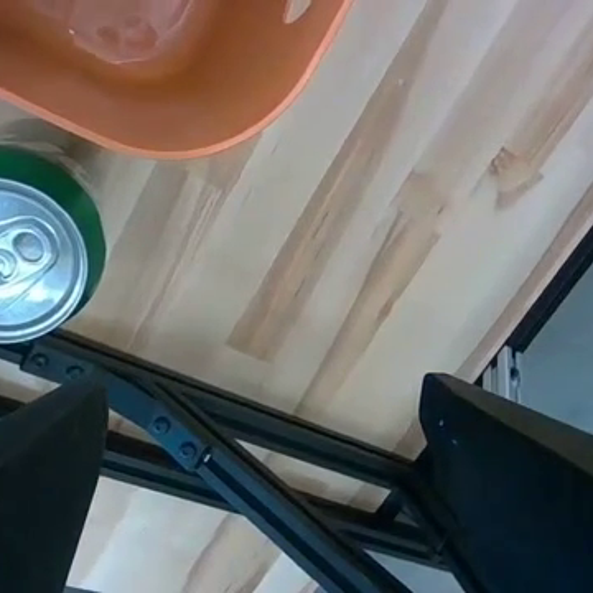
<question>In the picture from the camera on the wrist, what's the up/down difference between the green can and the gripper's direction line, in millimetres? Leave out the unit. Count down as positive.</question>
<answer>-21</answer>
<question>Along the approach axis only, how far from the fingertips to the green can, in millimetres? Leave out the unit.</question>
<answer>60</answer>
